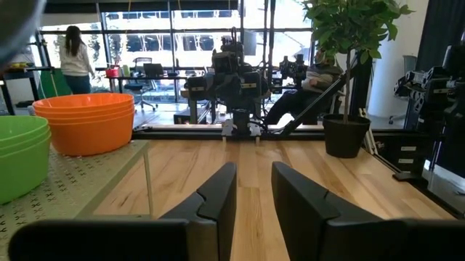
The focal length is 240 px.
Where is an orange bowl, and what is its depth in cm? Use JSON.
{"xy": [86, 138], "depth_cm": 28.7}
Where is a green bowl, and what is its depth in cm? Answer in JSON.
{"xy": [25, 163], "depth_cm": 20.4}
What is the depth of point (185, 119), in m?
2.906
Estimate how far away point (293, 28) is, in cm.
373.2
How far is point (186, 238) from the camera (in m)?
0.035
